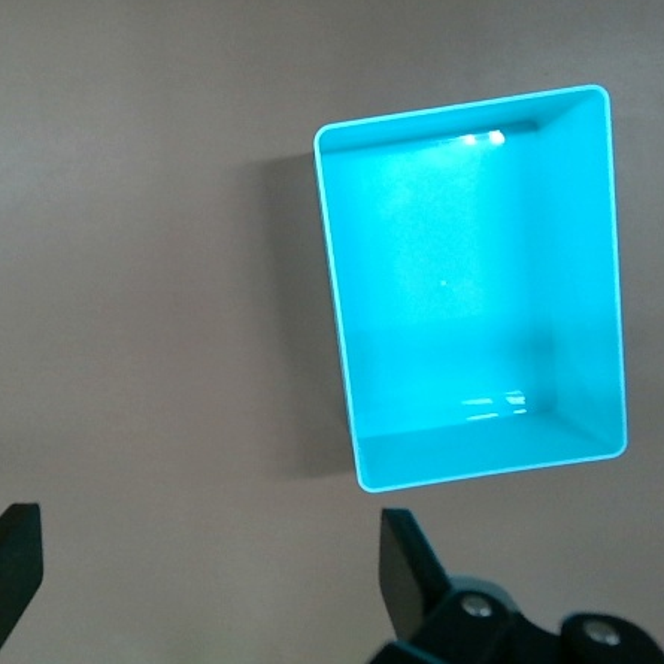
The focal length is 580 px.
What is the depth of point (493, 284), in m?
0.586
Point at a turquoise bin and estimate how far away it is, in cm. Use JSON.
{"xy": [470, 212], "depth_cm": 57.5}
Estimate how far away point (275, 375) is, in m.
0.602
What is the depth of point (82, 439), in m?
0.613
